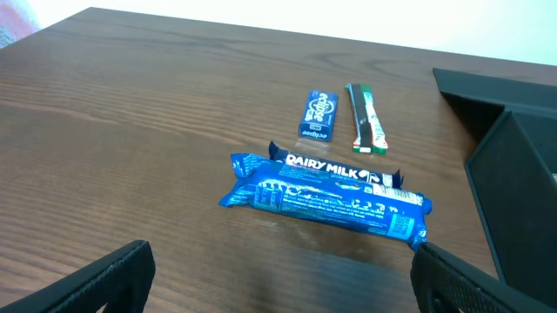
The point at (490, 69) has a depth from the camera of 507 millimetres.
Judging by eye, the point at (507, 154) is 257 millimetres from the camera.
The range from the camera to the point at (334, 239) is 253 millimetres.
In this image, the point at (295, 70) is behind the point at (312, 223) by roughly 206 millimetres.
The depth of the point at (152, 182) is 291 millimetres.
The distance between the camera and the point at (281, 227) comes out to 260 millimetres.
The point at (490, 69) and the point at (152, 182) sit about 585 millimetres from each other.
